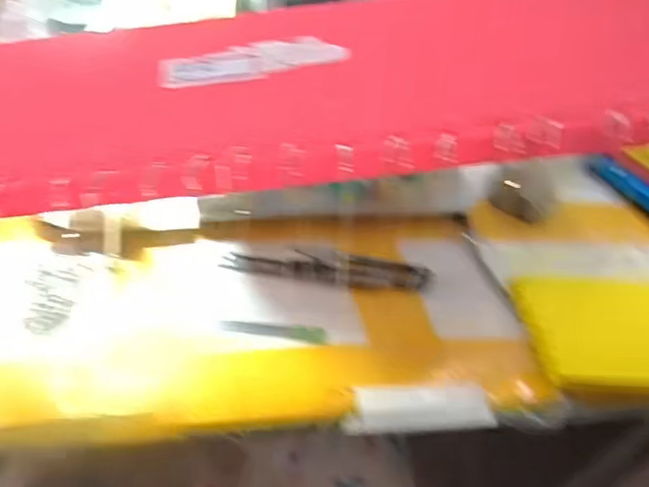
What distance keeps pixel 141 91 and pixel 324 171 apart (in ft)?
0.22

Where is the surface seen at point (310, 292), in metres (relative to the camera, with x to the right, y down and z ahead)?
(-0.013, 0.032, 0.423)

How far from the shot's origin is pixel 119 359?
36.6cm

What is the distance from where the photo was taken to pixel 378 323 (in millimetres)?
419

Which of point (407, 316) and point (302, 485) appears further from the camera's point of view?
point (302, 485)

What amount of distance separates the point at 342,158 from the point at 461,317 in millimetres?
293

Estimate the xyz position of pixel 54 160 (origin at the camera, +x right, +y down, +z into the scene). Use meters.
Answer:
(-0.080, -0.024, 0.160)

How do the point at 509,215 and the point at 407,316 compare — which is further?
the point at 509,215

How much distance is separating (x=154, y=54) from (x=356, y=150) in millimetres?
81

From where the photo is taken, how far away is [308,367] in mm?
383

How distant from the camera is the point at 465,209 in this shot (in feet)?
1.68

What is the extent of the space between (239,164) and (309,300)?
0.27 meters

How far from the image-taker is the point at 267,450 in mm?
612

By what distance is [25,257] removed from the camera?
0.39 m

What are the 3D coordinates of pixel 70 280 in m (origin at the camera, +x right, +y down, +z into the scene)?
(-0.175, 0.026, 0.384)

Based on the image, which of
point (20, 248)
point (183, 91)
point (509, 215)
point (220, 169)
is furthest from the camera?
point (509, 215)

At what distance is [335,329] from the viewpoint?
0.41 metres

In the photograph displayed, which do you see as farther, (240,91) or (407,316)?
(407,316)

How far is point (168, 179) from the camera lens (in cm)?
15.7

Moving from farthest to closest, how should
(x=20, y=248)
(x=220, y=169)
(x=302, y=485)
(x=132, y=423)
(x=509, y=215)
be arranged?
(x=302, y=485), (x=509, y=215), (x=20, y=248), (x=132, y=423), (x=220, y=169)

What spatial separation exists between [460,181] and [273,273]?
187 mm

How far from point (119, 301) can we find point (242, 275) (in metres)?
0.09

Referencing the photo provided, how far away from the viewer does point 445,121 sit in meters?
0.17
